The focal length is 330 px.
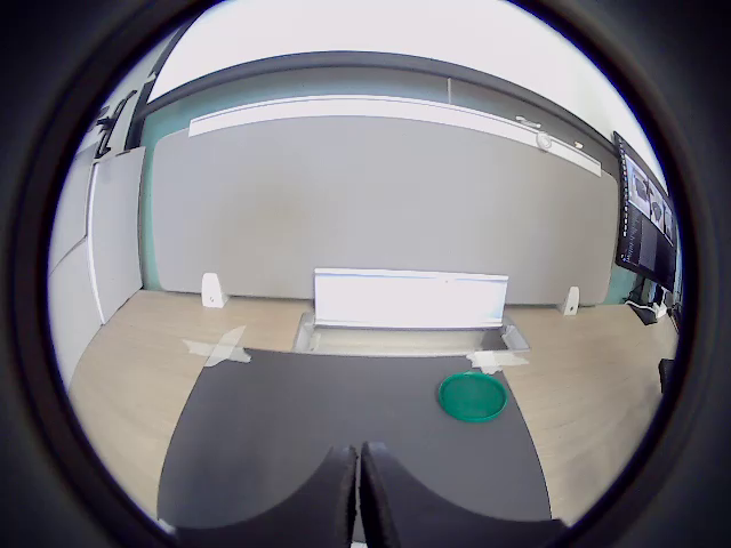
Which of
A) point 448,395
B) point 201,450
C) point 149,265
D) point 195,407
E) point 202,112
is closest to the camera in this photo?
point 201,450

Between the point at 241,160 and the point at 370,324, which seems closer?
the point at 241,160

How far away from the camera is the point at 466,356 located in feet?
1.368

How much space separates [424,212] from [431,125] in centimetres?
14.0

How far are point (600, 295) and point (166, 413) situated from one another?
32.26 inches

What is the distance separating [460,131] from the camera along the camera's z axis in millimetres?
409

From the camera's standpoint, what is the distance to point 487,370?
385 millimetres

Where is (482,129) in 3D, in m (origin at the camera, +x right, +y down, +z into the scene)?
(0.173, -0.235, 0.405)

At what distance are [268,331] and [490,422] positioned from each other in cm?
33.5

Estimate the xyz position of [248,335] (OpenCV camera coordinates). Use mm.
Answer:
(-177, 77, 444)

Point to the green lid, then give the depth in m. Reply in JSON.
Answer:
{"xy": [472, 397], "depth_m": 0.336}

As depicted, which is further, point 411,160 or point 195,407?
point 411,160

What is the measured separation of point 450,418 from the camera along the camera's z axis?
0.310m

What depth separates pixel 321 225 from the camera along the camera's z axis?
0.474 m

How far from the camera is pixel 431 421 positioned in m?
0.306

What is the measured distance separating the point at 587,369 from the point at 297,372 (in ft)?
1.421

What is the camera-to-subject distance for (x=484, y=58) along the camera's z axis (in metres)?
0.354

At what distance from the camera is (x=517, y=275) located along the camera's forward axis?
0.507m
